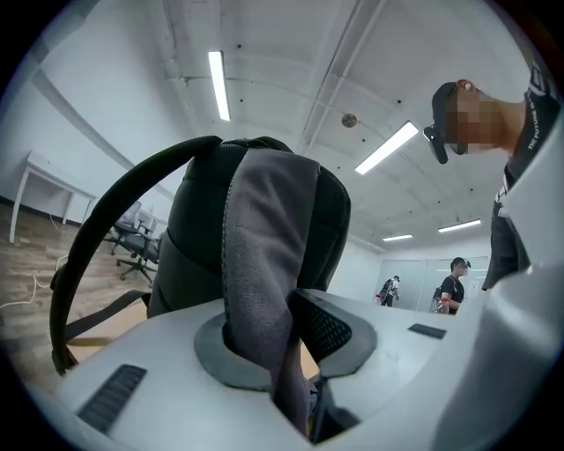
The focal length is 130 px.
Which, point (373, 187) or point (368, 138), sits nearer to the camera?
point (368, 138)

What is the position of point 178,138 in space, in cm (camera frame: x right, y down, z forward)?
(-255.1, -211.6, 243.9)

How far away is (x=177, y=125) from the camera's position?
7.204ft

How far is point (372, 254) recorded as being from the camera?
5.39m

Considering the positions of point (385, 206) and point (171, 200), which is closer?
point (171, 200)

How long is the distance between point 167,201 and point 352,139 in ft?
15.92

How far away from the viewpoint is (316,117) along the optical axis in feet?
6.88

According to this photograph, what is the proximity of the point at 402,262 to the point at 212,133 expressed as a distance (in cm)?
797.0

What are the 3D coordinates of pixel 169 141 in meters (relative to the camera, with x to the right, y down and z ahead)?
(-2.616, -1.939, 2.238)

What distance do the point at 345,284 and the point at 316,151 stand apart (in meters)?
5.00

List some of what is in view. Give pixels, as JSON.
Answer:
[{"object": "grey strap", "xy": [265, 239]}]

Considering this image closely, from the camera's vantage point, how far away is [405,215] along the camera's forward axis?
3.75 metres

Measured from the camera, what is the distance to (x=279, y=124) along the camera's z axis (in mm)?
2478

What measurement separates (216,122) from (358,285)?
749.3 centimetres

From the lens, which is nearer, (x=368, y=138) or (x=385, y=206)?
(x=368, y=138)

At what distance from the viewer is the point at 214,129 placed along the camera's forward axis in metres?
2.86

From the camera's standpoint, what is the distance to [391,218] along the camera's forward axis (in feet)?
14.01

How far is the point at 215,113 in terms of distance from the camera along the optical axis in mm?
2367
